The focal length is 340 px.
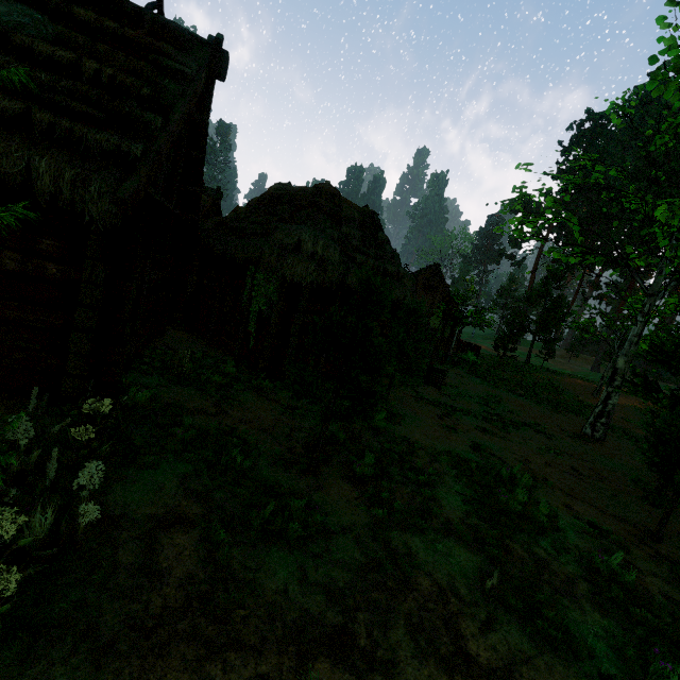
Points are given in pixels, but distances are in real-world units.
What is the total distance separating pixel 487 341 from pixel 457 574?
190 ft

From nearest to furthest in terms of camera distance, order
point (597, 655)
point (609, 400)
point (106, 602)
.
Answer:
point (106, 602) < point (597, 655) < point (609, 400)

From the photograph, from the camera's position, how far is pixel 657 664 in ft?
12.3

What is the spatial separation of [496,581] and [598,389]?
24966 mm

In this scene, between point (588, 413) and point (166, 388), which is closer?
point (166, 388)

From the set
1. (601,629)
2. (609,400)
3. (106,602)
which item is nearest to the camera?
(106,602)

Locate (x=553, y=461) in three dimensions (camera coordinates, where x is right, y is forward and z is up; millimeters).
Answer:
(6716, 10719, -3835)

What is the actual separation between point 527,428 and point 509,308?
53.6 metres

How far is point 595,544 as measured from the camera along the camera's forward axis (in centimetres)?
631

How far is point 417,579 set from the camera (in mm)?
4336

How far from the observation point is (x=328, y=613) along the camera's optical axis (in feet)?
11.7

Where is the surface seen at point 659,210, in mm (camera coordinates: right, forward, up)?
(9530, 10148, 3853)

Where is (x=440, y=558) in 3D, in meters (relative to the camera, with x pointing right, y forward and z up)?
(1.43, 4.83, -3.10)

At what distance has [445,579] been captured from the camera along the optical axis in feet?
14.7

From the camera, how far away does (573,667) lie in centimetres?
370

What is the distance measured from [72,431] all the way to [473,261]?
3108 inches

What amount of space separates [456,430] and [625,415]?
57.7 feet

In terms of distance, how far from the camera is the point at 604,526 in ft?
22.6

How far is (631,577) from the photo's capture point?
5172 mm

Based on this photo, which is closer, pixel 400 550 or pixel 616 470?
pixel 400 550

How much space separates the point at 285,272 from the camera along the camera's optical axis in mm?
9672

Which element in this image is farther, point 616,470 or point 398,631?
point 616,470

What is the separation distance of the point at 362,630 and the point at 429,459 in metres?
4.99
